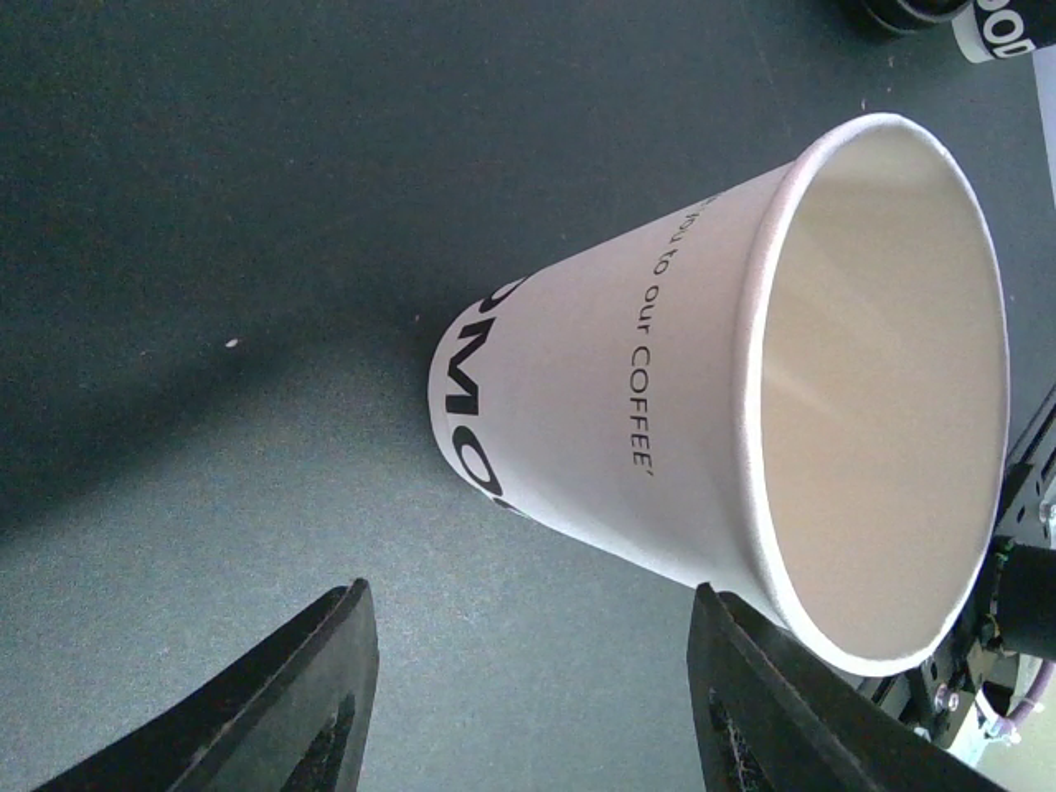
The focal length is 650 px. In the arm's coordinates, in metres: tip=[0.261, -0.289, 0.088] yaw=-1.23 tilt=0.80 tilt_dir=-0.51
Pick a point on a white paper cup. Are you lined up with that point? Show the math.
White paper cup: at (746, 396)
Going straight down, the gripper lands at: (337, 545)
Offset right in the picture ≈ 0.010 m
Offset up in the picture ≈ 0.032 m
Picture right, in the arm's axes = (cos(yaw), sin(yaw)) = (cos(-1.23), sin(-1.23)) = (0.334, -0.942)
Picture up, in the arm's axes = (-sin(yaw), cos(yaw)) = (0.942, 0.334)
Move = offset right × picture right + offset up × picture up = 0.010 × (0.334, -0.942) + 0.032 × (0.942, 0.334) = (0.033, 0.001) m
Goal = tip + move = (0.261, -0.289) + (0.033, 0.001) = (0.294, -0.288) m
Distance to move = √(0.033² + 0.001²) = 0.033 m
Lined up (within 0.02 m)? 0.033 ≥ 0.02, so no
